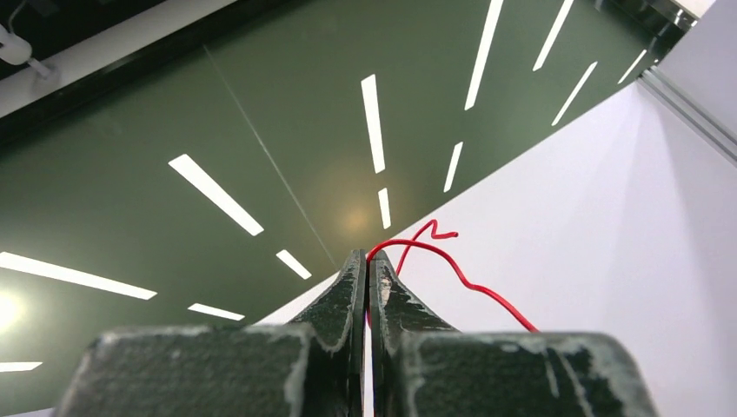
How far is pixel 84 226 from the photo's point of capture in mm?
1705

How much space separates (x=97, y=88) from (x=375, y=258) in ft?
5.002

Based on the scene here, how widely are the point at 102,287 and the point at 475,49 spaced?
2.626 meters

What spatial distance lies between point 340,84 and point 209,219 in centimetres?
107.3

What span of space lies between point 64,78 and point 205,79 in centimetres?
44.3

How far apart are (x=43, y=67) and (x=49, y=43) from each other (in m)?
0.072

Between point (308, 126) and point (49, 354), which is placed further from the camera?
point (49, 354)

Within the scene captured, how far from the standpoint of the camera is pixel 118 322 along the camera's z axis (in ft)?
8.123

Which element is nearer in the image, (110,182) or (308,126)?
(110,182)

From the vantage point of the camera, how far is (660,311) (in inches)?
27.01

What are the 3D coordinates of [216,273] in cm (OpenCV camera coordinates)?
(-112.8, 45.4, 267.4)

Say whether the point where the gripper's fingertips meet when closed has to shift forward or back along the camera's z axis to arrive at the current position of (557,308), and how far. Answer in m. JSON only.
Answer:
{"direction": "forward", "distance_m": 0.555}

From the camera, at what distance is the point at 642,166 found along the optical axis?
2.574ft

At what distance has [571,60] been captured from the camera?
10.675ft

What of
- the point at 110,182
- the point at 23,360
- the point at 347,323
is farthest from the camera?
the point at 23,360

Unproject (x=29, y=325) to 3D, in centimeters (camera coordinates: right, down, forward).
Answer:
(-188.4, 63.1, 202.9)

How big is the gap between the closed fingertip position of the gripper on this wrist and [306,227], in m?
2.790

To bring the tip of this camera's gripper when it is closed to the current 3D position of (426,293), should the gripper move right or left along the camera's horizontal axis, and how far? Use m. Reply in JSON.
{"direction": "right", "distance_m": 0.103}

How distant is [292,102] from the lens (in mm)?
1840

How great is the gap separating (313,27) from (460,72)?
120.3 cm

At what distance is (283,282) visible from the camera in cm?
342.9

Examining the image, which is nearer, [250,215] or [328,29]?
[328,29]

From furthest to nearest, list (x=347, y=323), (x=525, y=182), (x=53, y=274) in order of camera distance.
1. (x=53, y=274)
2. (x=525, y=182)
3. (x=347, y=323)

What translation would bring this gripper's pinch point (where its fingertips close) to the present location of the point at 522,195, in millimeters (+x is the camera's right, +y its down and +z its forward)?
(313, -48, 638)

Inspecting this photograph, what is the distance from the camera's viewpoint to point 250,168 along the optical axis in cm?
203.9

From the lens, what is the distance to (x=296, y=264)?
3.304 meters

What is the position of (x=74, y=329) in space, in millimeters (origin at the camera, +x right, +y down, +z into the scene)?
(-1839, 735, 2274)
